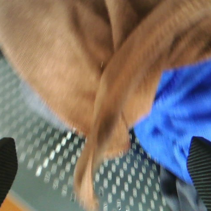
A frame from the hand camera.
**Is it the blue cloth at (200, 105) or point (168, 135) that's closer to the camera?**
blue cloth at (200, 105)

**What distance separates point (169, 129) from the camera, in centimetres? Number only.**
19.7

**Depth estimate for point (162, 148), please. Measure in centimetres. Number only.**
21.0

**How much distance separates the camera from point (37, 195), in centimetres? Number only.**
20.5

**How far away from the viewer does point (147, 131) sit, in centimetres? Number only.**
21.4

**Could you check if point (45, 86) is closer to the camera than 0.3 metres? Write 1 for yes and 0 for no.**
1

